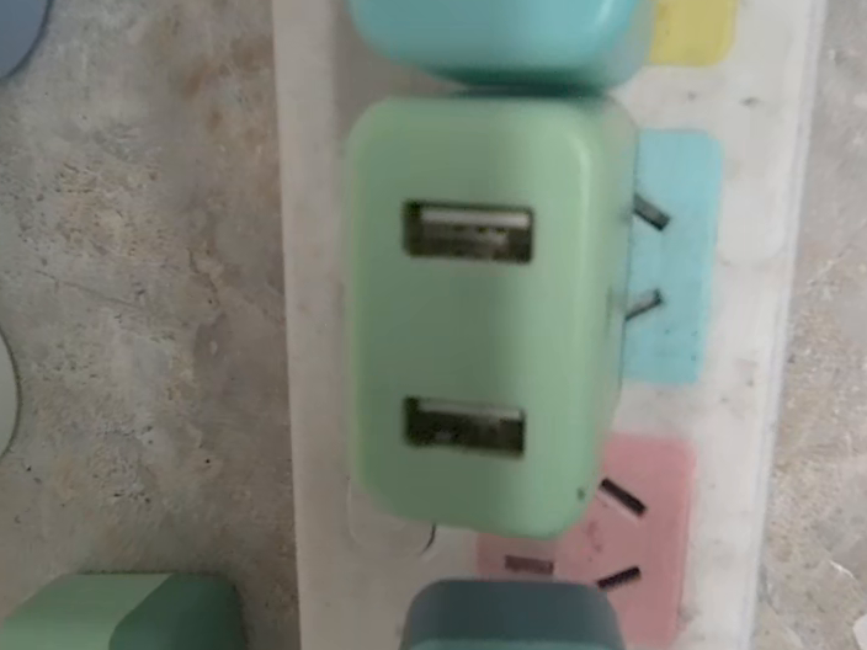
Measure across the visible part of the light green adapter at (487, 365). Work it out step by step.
True size: about 4.0 cm
Opposite edges: (484, 531), (492, 98)
Size in the image = sqrt((492 - 484)^2 + (531 - 98)^2) = 433 px
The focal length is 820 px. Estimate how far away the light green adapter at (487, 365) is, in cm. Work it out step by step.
Distance = focal length * true size / size in the image = 820 * 4.0 / 433 = 7.6 cm
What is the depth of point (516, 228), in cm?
7.6
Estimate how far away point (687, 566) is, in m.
0.129
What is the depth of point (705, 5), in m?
0.108
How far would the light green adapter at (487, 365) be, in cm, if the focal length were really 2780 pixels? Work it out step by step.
Distance = focal length * true size / size in the image = 2780 * 4.0 / 433 = 25.7 cm
